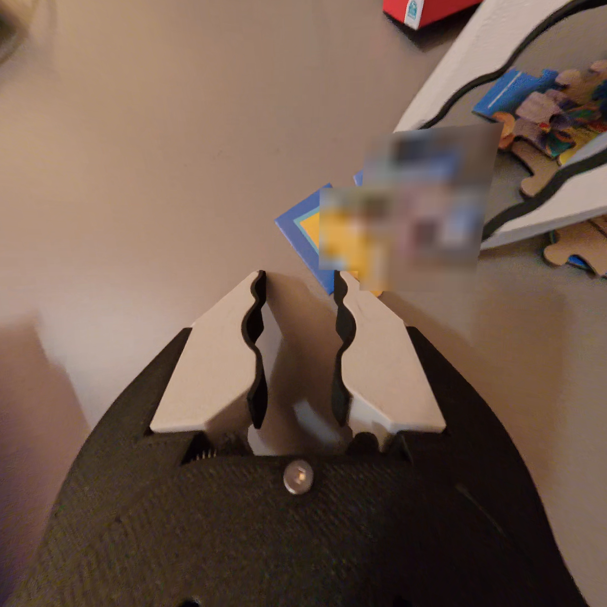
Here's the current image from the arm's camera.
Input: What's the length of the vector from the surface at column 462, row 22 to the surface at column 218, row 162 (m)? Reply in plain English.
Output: My estimate is 0.192 metres.
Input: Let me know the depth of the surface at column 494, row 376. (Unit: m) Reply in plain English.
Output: 0.149 metres or so.
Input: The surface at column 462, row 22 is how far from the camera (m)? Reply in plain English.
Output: Close to 0.174 metres.
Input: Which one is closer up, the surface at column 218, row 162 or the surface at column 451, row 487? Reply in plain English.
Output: The surface at column 451, row 487 is closest.
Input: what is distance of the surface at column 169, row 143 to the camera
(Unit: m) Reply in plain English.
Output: Around 0.161 metres.
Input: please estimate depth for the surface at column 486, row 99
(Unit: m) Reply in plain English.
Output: Maybe 0.166 metres.
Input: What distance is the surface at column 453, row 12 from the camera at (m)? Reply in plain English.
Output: The depth is 0.158 metres.
